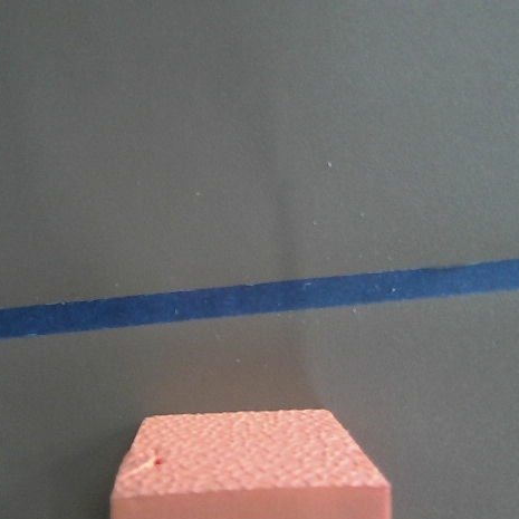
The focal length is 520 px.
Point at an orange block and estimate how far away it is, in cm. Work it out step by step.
Position in the image: (244, 473)
Endpoints: (118, 472), (380, 472)
Size in pixels = 380 - 118 = 262 px
True size ≈ 5.9 cm
Depth = focal length * true size / size in pixels = 520 * 5.9 / 262 = 11.7 cm
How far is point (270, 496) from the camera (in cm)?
10.7
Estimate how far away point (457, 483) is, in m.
0.164
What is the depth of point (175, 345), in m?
0.167
